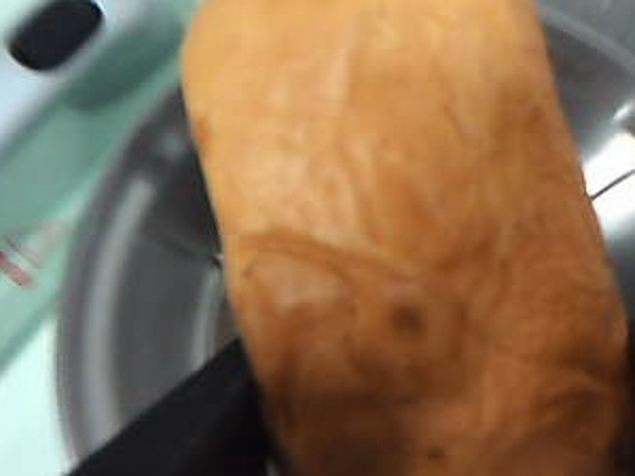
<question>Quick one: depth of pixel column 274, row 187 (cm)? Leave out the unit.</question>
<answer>11.2</answer>
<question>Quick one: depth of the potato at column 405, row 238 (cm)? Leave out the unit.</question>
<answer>10.8</answer>
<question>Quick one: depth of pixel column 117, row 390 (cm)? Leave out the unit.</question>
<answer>22.5</answer>
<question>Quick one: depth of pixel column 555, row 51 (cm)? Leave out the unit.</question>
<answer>22.1</answer>
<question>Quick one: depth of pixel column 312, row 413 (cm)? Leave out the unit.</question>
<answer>11.3</answer>
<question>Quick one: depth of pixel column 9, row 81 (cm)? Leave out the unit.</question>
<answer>23.6</answer>
